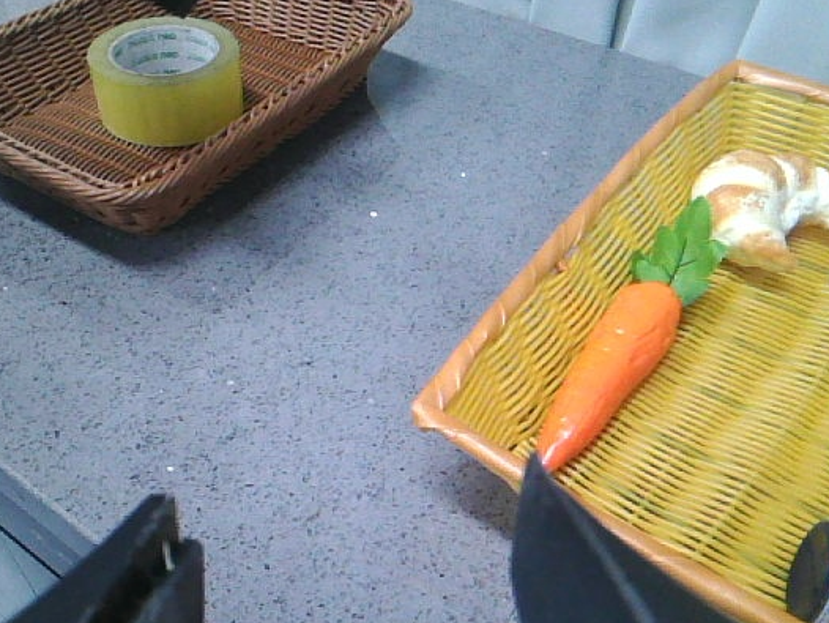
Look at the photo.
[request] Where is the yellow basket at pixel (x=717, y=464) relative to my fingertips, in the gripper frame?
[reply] Right: 7.3 inches, down: 5.1 inches and forward: 9.7 inches.
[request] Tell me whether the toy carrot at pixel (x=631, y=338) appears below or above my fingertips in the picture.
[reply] Above.
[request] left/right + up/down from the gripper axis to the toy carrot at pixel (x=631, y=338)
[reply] Right: 5.9 inches and down: 3.0 inches.
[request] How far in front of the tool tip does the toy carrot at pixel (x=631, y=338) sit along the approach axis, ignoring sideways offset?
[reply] About 11.2 inches.
